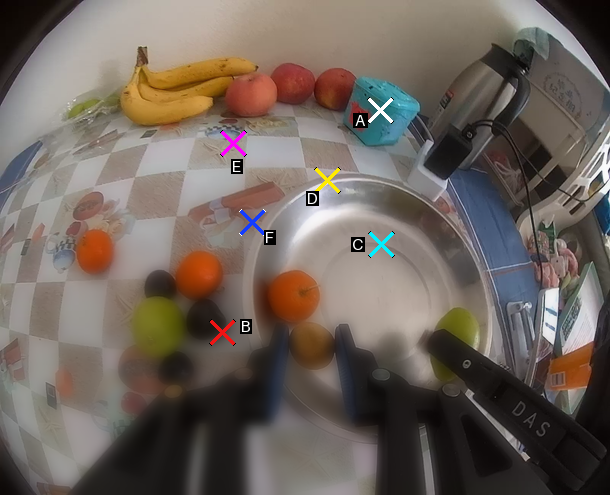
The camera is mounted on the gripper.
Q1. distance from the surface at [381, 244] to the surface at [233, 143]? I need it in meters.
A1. around 0.207 meters

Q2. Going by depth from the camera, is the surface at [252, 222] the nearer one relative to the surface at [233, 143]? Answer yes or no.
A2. yes

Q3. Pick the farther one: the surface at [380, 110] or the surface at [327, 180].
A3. the surface at [380, 110]

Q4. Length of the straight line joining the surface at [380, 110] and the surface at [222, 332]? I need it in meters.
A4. around 0.303 meters

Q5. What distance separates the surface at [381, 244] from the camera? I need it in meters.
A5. around 0.225 meters

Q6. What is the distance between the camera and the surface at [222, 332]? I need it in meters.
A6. around 0.162 meters

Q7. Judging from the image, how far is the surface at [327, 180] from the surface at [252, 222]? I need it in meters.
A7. around 0.078 meters

